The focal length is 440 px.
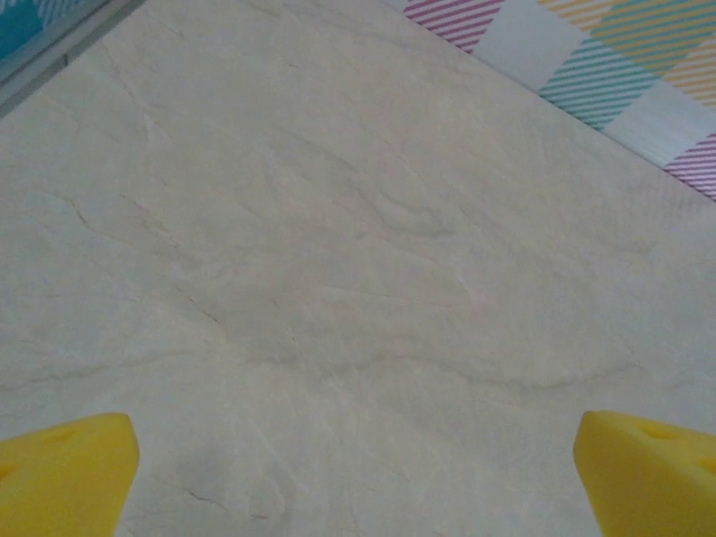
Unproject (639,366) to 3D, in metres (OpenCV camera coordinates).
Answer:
(0.250, 0.084, 0.377)

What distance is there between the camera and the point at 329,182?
0.36m

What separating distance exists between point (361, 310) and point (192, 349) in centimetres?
11.7

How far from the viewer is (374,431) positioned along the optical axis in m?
0.29

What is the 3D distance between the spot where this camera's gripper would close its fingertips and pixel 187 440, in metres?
0.20

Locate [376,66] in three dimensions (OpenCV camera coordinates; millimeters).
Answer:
(24, -200, 430)

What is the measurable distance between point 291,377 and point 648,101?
1.522 feet

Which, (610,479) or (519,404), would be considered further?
(519,404)

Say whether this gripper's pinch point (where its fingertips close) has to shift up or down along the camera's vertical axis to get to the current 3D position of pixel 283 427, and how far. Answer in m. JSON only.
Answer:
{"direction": "down", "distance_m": 0.062}

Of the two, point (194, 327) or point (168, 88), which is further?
point (168, 88)

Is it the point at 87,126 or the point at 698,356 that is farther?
the point at 698,356

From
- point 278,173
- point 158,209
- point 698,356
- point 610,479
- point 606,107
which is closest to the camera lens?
point 610,479

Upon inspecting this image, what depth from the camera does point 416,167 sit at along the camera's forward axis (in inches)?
15.44

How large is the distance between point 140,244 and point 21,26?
23.6 centimetres

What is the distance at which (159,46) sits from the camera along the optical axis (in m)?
0.36

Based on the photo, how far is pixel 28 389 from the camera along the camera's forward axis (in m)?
0.24

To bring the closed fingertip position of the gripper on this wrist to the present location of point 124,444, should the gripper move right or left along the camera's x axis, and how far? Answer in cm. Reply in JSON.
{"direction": "left", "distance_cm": 4.8}

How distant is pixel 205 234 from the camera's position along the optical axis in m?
0.31

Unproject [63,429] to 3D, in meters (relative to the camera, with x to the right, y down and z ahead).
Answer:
(-0.055, 0.030, 0.083)

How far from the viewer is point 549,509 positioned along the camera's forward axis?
0.30 metres

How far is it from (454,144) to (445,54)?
0.13 m

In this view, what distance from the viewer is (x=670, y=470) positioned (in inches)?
2.63

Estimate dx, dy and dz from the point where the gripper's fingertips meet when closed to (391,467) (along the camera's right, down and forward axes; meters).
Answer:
(0.024, 0.091, 0.187)

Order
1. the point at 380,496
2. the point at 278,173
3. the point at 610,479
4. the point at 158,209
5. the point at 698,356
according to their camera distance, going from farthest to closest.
1. the point at 698,356
2. the point at 278,173
3. the point at 158,209
4. the point at 380,496
5. the point at 610,479

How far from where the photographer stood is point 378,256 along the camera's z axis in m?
0.34

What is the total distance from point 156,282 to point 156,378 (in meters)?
0.06

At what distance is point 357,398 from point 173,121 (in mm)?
248
